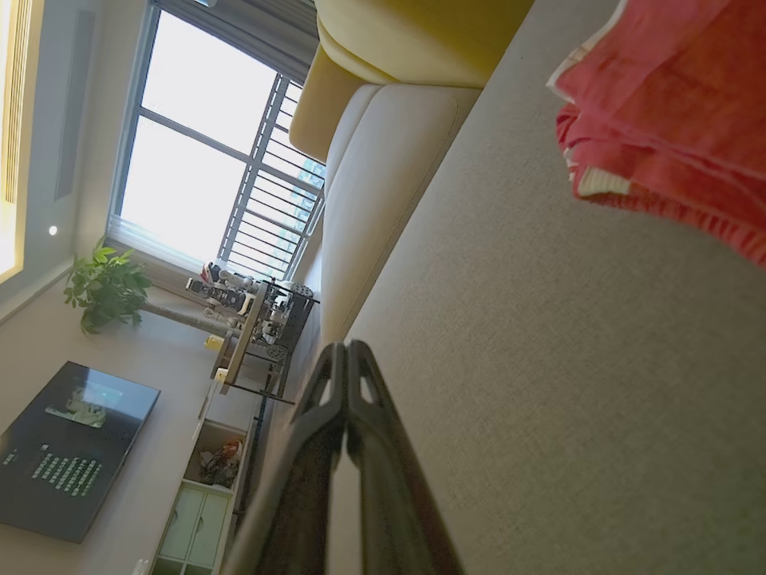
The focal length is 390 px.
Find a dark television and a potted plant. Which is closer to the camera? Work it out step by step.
Dark television: at (54, 448), depth ≈ 250.4 cm
Potted plant: at (104, 291), depth ≈ 349.6 cm
Compare the depths: 250.4 < 349.6
Closer: dark television
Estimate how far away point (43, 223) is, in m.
3.43
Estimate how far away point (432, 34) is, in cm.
54.4
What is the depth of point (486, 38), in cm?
52.2
